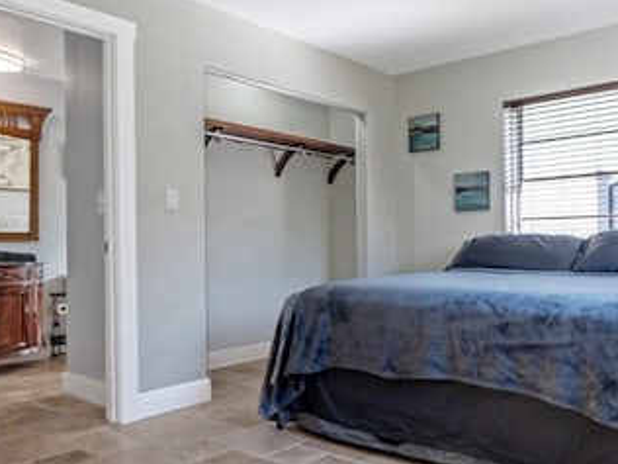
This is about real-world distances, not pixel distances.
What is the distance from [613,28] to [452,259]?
200 cm

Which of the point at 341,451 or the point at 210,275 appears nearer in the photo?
the point at 341,451

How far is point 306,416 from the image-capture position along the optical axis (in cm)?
298

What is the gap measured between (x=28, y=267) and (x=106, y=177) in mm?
1959

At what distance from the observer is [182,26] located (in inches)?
147

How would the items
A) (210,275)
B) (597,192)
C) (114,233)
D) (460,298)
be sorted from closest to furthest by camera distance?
(460,298)
(114,233)
(597,192)
(210,275)

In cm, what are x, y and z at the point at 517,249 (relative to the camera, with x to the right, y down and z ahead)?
(143, 12, 385)

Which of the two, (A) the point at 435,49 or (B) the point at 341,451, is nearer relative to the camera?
(B) the point at 341,451

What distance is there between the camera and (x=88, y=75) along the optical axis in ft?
12.8

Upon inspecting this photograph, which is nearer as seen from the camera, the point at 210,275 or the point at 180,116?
the point at 180,116

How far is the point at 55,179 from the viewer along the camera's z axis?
564cm

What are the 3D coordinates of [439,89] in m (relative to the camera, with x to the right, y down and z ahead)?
(1.13, -1.22, 4.98)

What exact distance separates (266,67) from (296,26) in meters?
0.36

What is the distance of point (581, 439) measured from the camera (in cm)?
196

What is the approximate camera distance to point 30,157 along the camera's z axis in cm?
548

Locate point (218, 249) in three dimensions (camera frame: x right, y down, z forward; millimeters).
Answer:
(-723, 155, 5002)

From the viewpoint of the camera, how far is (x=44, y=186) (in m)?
5.57

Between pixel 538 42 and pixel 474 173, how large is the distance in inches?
43.2

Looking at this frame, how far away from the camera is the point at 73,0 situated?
327 centimetres

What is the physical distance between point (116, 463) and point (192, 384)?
3.29 ft

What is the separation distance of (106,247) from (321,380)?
1.44m

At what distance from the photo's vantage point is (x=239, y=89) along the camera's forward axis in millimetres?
5241

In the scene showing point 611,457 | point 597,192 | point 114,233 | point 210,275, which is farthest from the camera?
point 210,275
